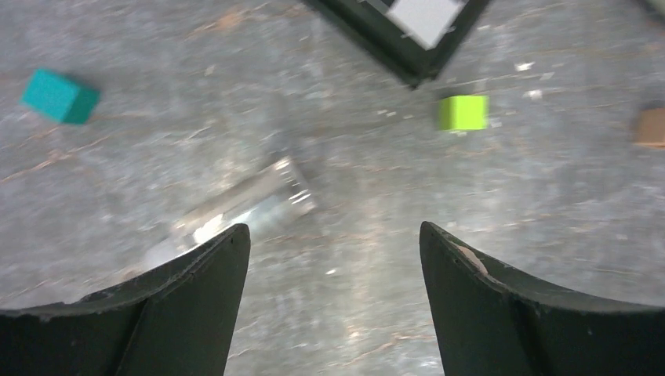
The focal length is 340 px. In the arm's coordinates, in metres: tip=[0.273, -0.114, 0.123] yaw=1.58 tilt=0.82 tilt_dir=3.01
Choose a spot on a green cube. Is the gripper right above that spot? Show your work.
Green cube: pixel (65, 101)
Spot straight below the gripper: (313, 202)
Offset right in the image ≈ -0.153 m
Offset up in the image ≈ 0.068 m
Image right, in the arm's axes = (cos(yaw), sin(yaw)) = (cos(1.58), sin(1.58)) = (-0.009, 1.000)
Image up, in the arm's axes = (-sin(yaw), cos(yaw)) = (-1.000, -0.009)
Move = offset right · image right + offset up · image up = -0.153 · (-0.009, 1.000) + 0.068 · (-1.000, -0.009) = (-0.067, -0.154) m
Goal = tip + move = (0.273, -0.114) + (-0.067, -0.154) = (0.206, -0.268) m
Distance to move = √((-0.067)² + (-0.154)²) = 0.168 m
Lined up (within 0.02 m)? 0.168 ≥ 0.02, so no
